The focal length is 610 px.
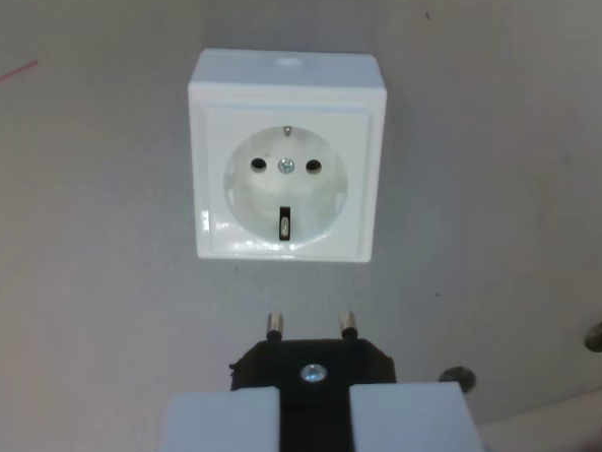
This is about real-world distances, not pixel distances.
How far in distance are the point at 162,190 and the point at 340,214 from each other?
8.5 centimetres

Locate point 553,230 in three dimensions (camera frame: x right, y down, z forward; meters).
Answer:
(0.106, 0.002, 0.261)

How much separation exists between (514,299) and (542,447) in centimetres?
9.5

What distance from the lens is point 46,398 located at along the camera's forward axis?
296 mm

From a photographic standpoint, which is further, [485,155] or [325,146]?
[485,155]

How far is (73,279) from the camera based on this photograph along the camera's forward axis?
26.7 cm

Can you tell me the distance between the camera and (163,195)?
251mm

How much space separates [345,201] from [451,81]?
0.232 ft

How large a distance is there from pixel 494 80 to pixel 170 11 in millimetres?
121

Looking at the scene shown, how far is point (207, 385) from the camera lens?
293mm

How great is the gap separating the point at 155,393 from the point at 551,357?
188 millimetres

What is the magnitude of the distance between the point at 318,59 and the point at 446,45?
4.9 centimetres

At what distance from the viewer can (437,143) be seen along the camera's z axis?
244 mm

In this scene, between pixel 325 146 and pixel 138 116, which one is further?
pixel 138 116

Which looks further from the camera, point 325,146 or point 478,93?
point 478,93

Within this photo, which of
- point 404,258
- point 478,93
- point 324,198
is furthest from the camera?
point 404,258

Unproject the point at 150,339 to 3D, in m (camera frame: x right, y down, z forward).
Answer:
(-0.069, 0.052, 0.282)

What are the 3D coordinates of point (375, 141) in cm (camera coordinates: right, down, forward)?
(2.3, -2.6, 19.2)

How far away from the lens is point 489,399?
301mm

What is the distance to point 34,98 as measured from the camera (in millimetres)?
233

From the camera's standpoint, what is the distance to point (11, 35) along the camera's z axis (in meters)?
0.223

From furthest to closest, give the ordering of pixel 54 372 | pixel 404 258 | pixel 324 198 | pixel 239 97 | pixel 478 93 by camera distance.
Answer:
pixel 54 372, pixel 404 258, pixel 478 93, pixel 324 198, pixel 239 97

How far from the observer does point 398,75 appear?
0.232 meters
